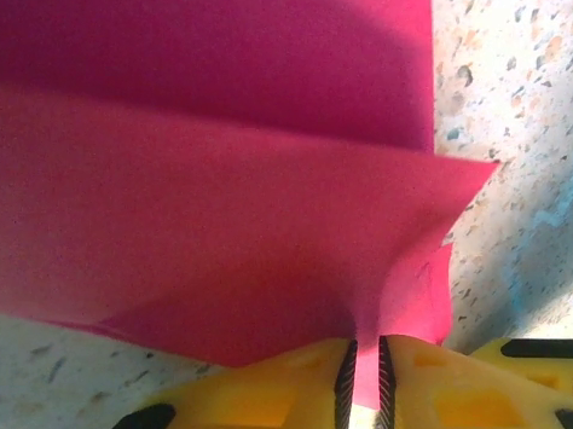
Q1. distance left right from fingers to the paper at pixel column 213, row 134?
A1. left by 0.016 metres

Q2. For the gripper to line up with the paper at pixel column 213, row 134, what vertical move in the gripper frame is needed?
Options: down by 0.054 metres | up by 0.054 metres
A2. up by 0.054 metres

